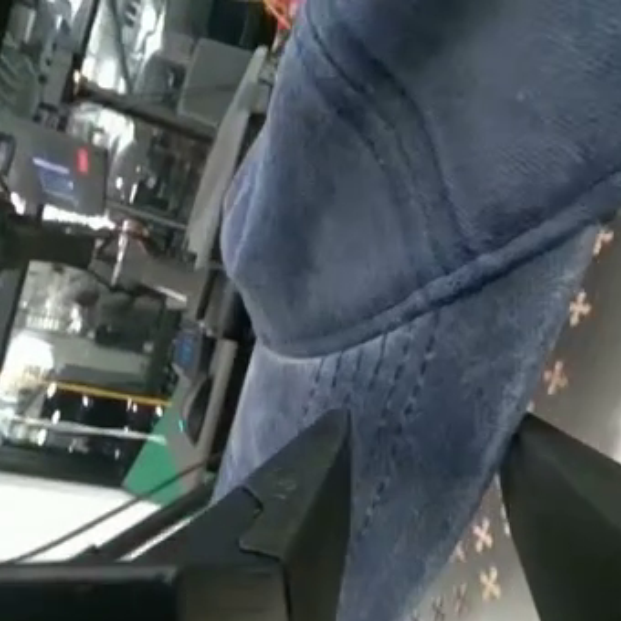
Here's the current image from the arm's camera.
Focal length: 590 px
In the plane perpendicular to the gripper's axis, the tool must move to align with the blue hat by 0.6 cm to the right and 5.4 cm up.
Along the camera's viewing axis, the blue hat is 9.4 cm out.
